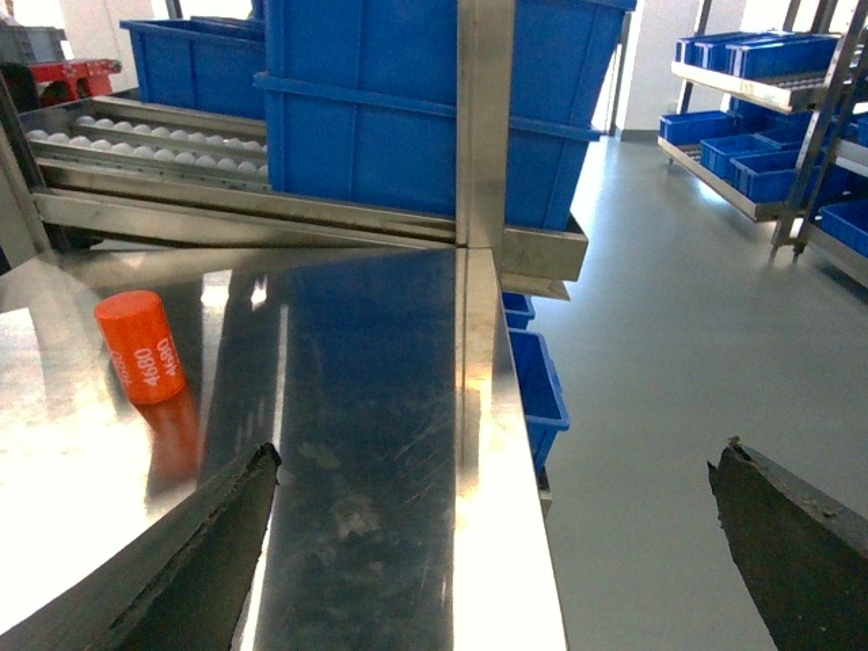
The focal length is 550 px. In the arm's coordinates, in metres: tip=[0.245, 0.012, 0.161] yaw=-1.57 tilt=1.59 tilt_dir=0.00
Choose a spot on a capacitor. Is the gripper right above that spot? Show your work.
Capacitor: at (140, 347)
Spot straight below the gripper: below the image
Error right in the image ≈ -0.247 m
Error up in the image ≈ 0.283 m
Image right, in the arm's axes = (cos(yaw), sin(yaw)) = (cos(-1.57), sin(-1.57)) = (0.001, -1.000)
Image up, in the arm's axes = (-sin(yaw), cos(yaw)) = (1.000, 0.001)
Move = error right × image right + error up × image up = -0.247 × (0.001, -1.000) + 0.283 × (1.000, 0.001) = (0.283, 0.247) m
Target = tip + move = (0.245, 0.012) + (0.283, 0.247) = (0.528, 0.259) m
Length of the move = √(0.283² + 0.247²) = 0.376 m
Lined up (within 0.02 m)? 0.376 ≥ 0.02, so no
